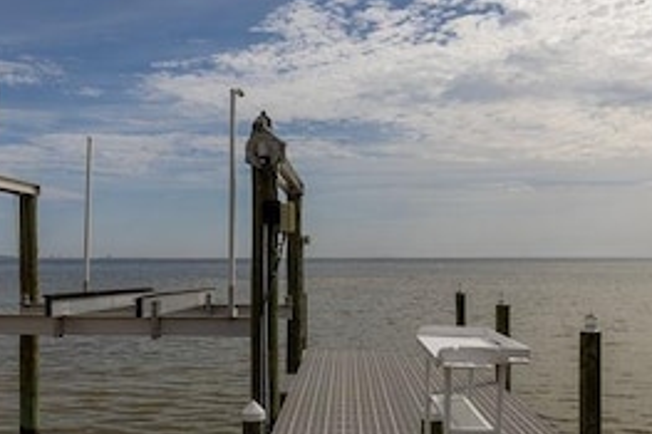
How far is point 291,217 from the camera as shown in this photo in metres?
15.1

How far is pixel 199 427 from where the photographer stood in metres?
22.1

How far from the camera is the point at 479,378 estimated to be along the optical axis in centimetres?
1728

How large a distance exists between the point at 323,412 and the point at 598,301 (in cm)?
6901

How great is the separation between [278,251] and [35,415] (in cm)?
578

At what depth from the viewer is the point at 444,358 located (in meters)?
8.23

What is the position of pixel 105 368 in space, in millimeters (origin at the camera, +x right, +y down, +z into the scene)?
(-8548, 5945, 34053)

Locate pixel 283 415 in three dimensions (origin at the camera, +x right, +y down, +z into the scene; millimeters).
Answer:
(-624, 3007, 13050)

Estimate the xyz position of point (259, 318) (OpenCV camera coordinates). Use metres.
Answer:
(-1.01, 1.58, 13.34)

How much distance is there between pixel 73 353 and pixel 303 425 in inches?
1177

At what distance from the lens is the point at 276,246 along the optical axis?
14201 mm

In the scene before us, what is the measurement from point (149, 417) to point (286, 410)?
11181 millimetres

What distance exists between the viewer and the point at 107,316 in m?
14.9

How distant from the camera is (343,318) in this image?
5810 centimetres

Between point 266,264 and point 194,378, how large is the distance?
18.7m

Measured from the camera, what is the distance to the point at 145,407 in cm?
2504

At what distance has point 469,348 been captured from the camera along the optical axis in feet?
27.5
